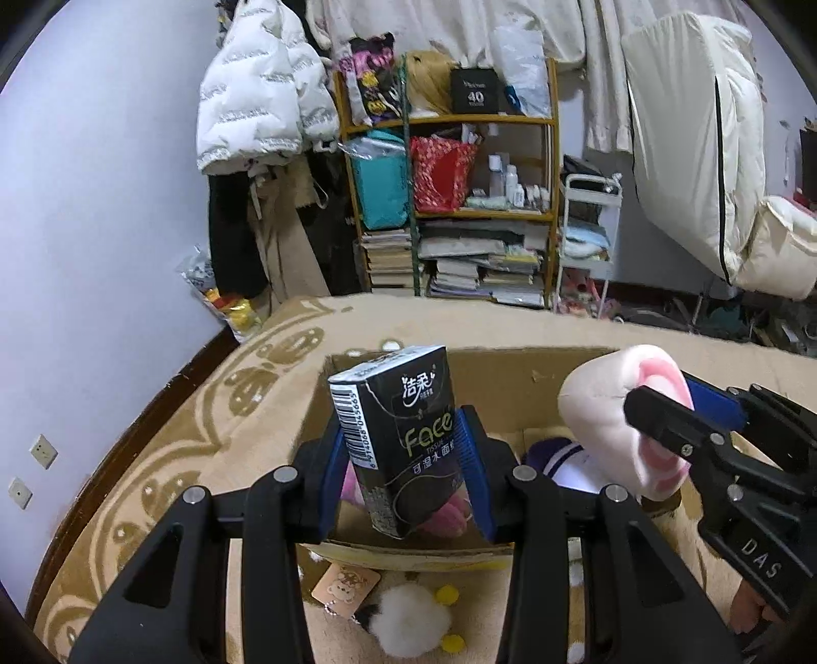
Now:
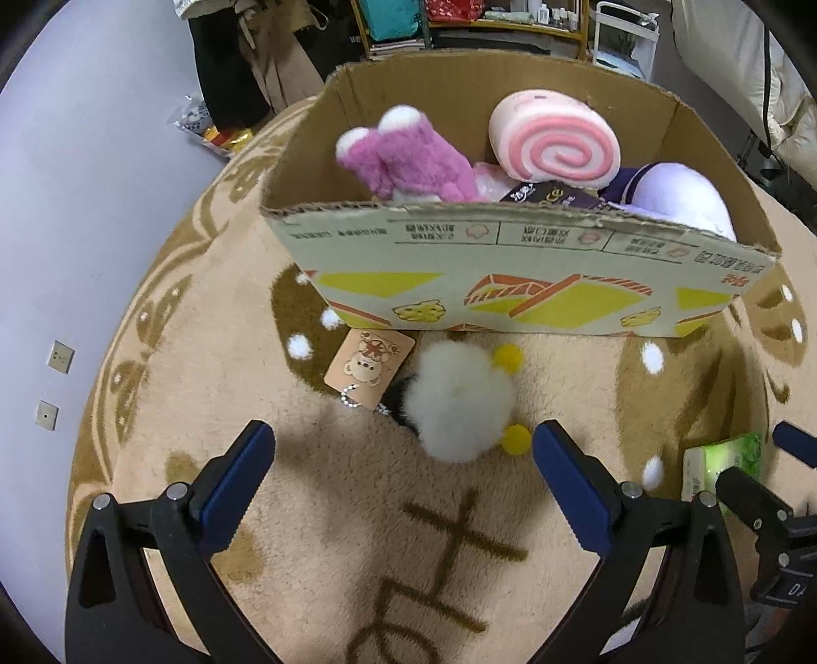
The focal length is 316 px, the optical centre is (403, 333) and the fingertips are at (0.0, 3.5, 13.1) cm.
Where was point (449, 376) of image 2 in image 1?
[400, 612]
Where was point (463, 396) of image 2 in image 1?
[411, 623]
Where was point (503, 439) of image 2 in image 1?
[442, 643]
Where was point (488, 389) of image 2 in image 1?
[430, 618]
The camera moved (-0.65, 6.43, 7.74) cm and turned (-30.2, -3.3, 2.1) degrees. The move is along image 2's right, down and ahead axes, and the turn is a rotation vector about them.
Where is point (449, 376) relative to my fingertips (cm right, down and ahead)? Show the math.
In image 1: (400, 612)
Lens distortion: noticeable, but triangulation still works here
Corrected for the turn = (400, 612) rotated by (30.2, 3.3, -2.1) degrees = (422, 396)
Parallax in x = 422 - 449 = -27 px
Pixels from centre = 422 - 403 = 19 px
Depth = (focal length * move right - pixels from centre * move ahead) / parallax = (316 * (-0.65) - 19 * 7.74) / (-27) = (-205.4 - 147.06) / (-27) = -352.46 / (-27) = 13.1 cm
Right of the camera = (x - centre x) * depth / focal length = (449 - 403) * 13.1 / 316 = 1.9 cm
Down from the camera = (y - centre y) * depth / focal length = (376 - 333) * 13.1 / 316 = 1.8 cm
Offset = (right, down, depth) - fingertips = (1.9, 1.8, 13.1) - (0.0, 3.5, 13.1) = (1.9, -1.7, 0.0) cm
Would closing now pinch that exact spot? maybe
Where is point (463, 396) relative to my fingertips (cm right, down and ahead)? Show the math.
In image 1: (411, 623)
Lens distortion: noticeable, but triangulation still works here
Corrected for the turn = (411, 623) rotated by (30.2, 3.3, -2.1) degrees = (431, 402)
Parallax in x = 431 - 463 = -32 px
Pixels from centre = 431 - 403 = 28 px
Depth = (focal length * move right - pixels from centre * move ahead) / parallax = (316 * (-0.65) - 28 * 7.74) / (-32) = (-205.4 - 216.72) / (-32) = -422.12 / (-32) = 13.2 cm
Right of the camera = (x - centre x) * depth / focal length = (463 - 403) * 13.2 / 316 = 2.5 cm
Down from the camera = (y - centre y) * depth / focal length = (396 - 333) * 13.2 / 316 = 2.6 cm
Offset = (right, down, depth) - fingertips = (2.5, 2.6, 13.2) - (0.0, 3.5, 13.1) = (2.5, -0.9, 0.1) cm
Would closing now pinch that exact spot? maybe
